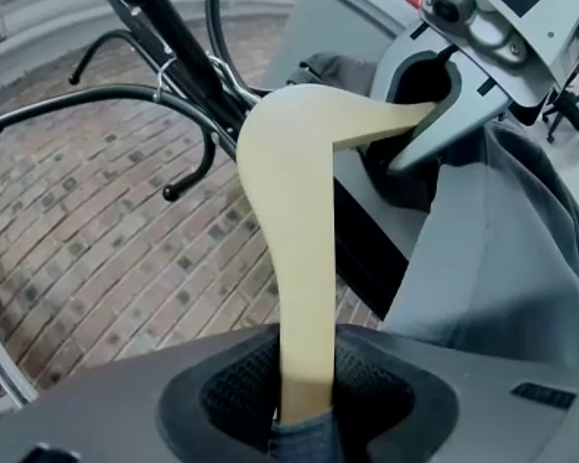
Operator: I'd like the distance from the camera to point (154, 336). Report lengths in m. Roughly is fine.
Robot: I'd say 0.46 meters.
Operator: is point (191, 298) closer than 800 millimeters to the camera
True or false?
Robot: True
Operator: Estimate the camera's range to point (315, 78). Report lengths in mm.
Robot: Close to 198 millimeters.
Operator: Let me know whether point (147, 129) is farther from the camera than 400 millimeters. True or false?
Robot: True
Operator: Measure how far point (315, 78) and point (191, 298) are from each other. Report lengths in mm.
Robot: I'd say 543 millimeters.
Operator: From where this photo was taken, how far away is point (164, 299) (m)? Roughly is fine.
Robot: Roughly 0.50 meters from the viewpoint.
